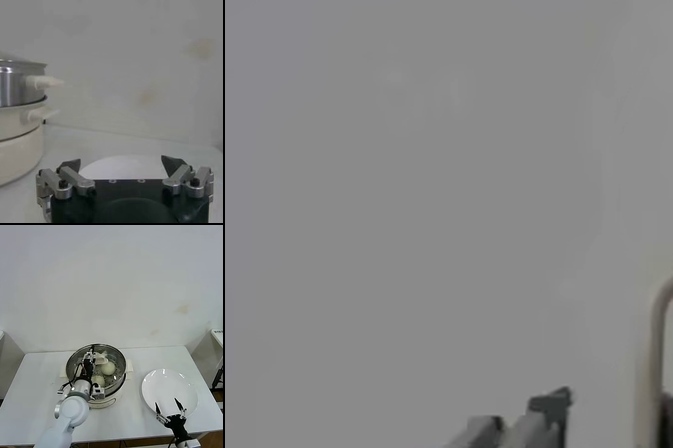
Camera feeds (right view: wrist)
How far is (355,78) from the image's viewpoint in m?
0.513

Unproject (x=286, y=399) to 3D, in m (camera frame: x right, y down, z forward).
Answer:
(-0.126, 0.140, 0.508)

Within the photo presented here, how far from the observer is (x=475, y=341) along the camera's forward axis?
0.483 meters

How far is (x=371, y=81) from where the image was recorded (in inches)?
20.09

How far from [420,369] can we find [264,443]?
137 mm

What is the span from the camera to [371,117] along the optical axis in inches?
20.03

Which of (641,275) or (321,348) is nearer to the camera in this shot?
(641,275)

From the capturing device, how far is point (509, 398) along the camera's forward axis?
475 millimetres

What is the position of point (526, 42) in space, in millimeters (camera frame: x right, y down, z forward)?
(63, -146, 490)

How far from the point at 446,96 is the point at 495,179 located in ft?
0.254

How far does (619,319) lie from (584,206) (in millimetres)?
95

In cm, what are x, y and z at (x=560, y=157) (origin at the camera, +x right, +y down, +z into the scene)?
(9.0, -5.3, 47.9)

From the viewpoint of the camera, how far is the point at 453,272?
0.489 metres

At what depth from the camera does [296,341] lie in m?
0.510

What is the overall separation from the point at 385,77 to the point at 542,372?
0.267 m

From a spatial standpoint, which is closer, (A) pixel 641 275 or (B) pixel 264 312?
(A) pixel 641 275

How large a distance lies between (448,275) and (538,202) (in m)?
0.093

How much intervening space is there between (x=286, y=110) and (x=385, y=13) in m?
0.111

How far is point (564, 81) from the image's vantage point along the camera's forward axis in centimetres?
48.3

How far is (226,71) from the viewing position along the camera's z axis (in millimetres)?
535
